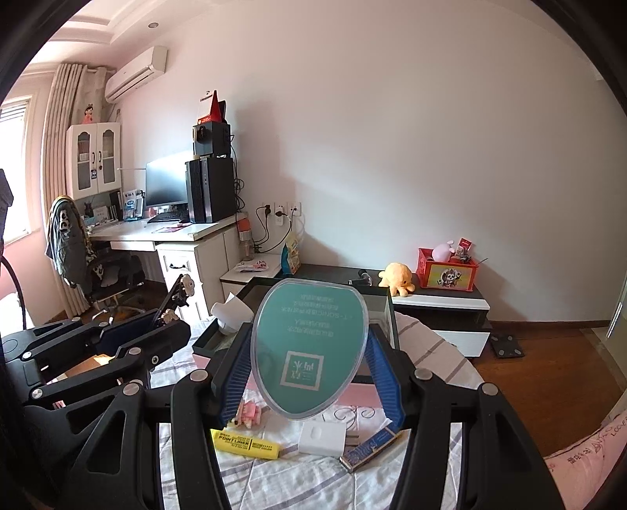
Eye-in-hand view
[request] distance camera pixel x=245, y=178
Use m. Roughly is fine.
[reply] 1.41 metres
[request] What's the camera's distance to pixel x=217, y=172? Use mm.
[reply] 1176 millimetres
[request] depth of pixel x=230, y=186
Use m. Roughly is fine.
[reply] 1.32 metres
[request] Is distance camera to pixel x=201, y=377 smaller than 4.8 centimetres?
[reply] no
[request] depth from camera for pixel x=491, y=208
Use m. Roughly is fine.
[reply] 1.10 metres
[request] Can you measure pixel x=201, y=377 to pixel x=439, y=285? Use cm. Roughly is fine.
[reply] 130 centimetres
